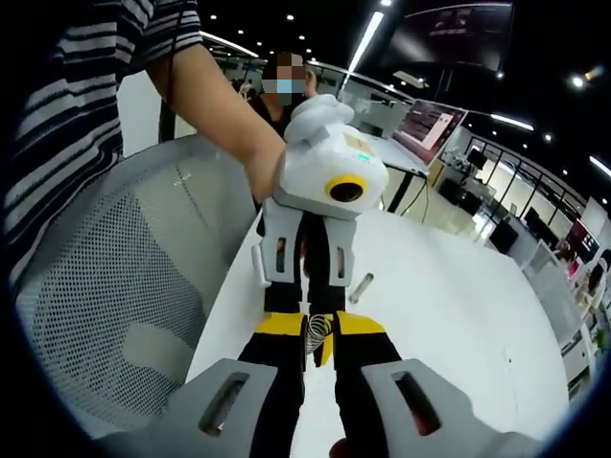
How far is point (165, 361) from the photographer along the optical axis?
0.157 meters

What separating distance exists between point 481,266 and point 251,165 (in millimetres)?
720

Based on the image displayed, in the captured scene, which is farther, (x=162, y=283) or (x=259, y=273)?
(x=162, y=283)

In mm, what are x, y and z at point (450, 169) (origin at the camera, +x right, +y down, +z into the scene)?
(3401, -1416, 3762)

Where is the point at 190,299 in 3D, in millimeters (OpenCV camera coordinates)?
(-154, 94, 228)

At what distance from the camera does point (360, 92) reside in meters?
4.262

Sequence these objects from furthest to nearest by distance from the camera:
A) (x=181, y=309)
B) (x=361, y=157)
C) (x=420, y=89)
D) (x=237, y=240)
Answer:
(x=420, y=89) → (x=237, y=240) → (x=181, y=309) → (x=361, y=157)

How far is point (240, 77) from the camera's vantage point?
4.103 m

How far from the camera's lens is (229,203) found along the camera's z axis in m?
0.331

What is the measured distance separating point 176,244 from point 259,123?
17.5 cm

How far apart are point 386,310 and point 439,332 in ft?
0.383

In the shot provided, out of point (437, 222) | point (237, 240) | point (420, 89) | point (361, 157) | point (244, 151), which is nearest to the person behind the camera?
point (361, 157)

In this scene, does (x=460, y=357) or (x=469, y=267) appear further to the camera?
(x=469, y=267)

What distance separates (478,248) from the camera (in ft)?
1.924

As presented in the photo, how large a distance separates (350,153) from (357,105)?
5.538 m

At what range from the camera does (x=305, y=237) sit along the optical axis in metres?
0.182

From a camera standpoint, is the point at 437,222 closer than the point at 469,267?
No

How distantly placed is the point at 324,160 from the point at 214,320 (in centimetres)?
21.4

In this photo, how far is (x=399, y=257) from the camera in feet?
1.336

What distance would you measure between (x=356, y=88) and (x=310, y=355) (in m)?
5.674

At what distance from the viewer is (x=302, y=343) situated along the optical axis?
8.2 centimetres

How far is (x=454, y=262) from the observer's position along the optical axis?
0.454 meters

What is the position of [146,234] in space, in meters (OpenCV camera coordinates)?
(-0.176, 0.006, 0.174)
